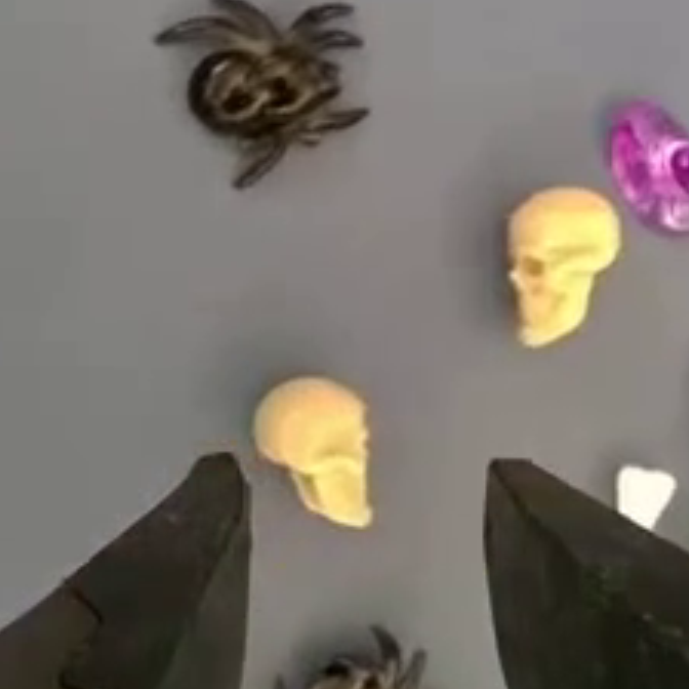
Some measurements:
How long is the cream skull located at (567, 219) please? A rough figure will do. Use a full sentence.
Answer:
The overall length of the cream skull located at (567, 219) works out to 22 mm.
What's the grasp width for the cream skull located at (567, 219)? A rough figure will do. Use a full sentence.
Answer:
The breadth of the cream skull located at (567, 219) is about 14 mm.
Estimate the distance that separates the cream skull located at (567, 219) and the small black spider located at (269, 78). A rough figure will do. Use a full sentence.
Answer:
The real-world distance between the cream skull located at (567, 219) and the small black spider located at (269, 78) is approximately 49 mm.
